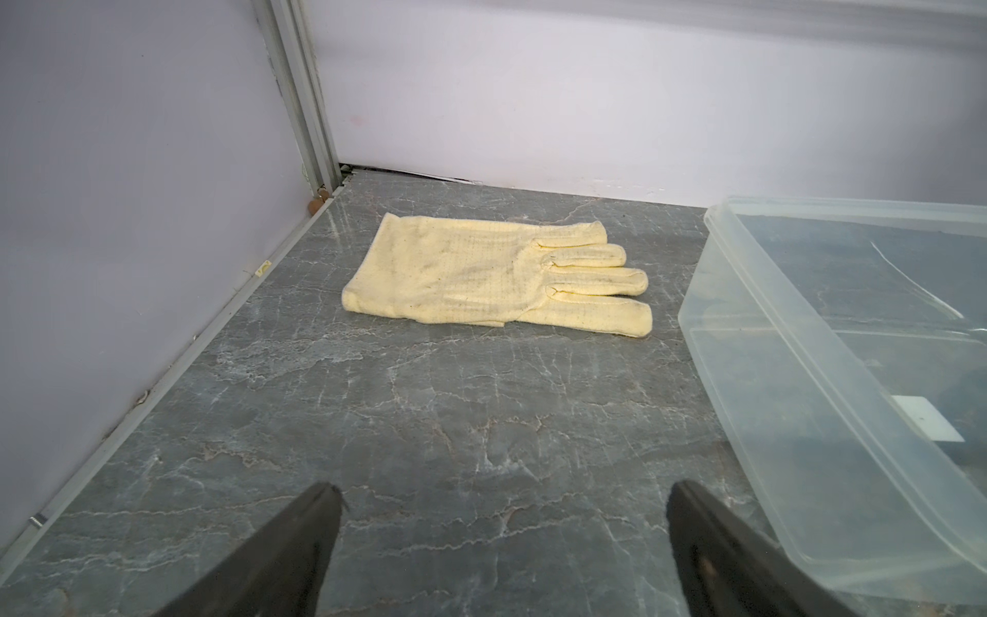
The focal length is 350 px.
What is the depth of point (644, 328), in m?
0.26
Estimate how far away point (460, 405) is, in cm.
22.2
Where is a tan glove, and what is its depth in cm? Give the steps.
Position in the image: (443, 271)
Opposite edges: (363, 263), (646, 281)
Apparent size = sqrt((646 - 363)^2 + (281 - 263)^2) = 284 px
Real size ≈ 24.5 cm
Distance = focal length * real size / apparent size = 350 * 24.5 / 284 = 30.2 cm
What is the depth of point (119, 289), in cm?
24.5
